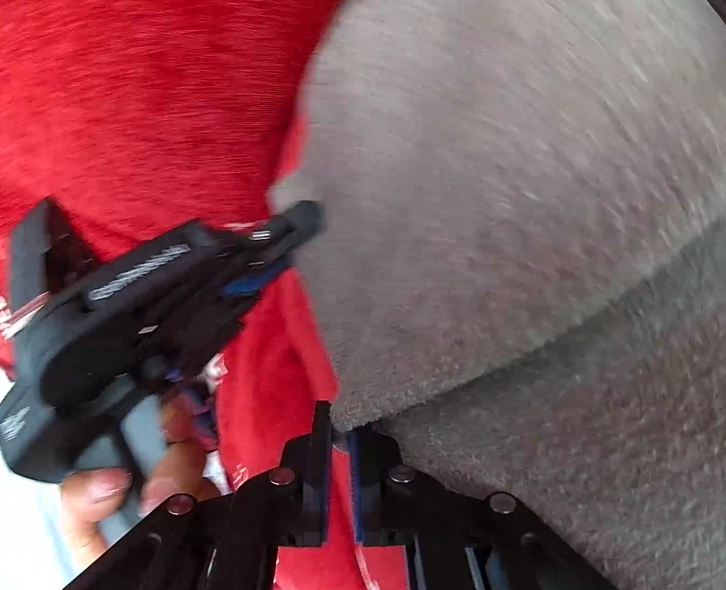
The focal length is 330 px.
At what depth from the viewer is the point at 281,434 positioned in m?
0.340

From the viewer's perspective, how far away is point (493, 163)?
8.9cm

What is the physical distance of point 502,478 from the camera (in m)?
0.077

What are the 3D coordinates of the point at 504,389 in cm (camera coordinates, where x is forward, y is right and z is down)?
(8.6, 4.1, 2.6)

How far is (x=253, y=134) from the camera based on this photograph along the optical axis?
0.723ft

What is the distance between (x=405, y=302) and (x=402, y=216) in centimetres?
3.4

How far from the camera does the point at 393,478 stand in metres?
0.077

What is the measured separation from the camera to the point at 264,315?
14.77 inches

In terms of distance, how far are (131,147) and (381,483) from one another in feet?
0.836

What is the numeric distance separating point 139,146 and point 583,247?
25.9cm

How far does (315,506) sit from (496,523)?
46mm

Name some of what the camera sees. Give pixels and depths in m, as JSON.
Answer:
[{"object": "printed red blanket", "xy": [104, 96], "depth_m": 0.135}]

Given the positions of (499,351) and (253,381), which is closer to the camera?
(499,351)

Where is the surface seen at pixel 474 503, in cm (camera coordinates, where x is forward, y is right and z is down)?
(6.6, 2.9, 5.0)

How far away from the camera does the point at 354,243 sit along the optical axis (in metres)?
0.153

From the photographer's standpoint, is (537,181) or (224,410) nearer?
(537,181)

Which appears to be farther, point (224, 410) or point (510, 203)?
point (224, 410)

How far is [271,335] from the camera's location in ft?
1.181
